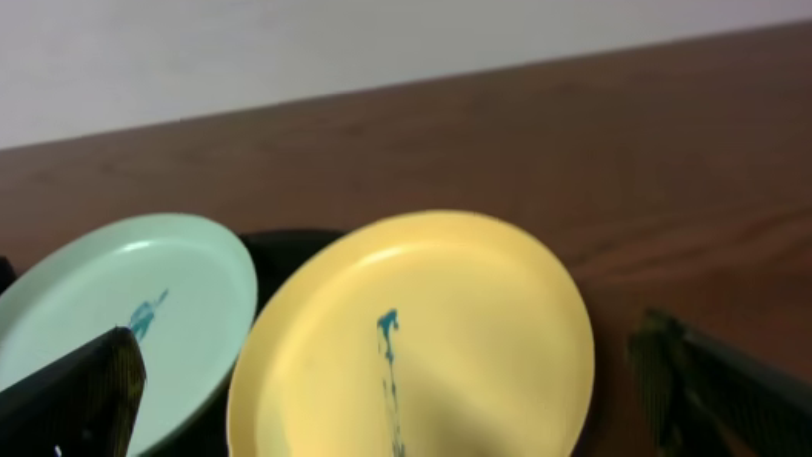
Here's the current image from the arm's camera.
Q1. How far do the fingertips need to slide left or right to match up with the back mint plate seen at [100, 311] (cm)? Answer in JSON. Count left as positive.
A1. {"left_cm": 18.3}

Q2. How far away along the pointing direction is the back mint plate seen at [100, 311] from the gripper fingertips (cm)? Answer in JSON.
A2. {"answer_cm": 19.1}

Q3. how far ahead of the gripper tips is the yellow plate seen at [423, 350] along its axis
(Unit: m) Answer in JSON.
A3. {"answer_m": 0.123}

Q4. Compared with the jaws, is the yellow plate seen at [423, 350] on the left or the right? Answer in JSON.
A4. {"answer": "right"}

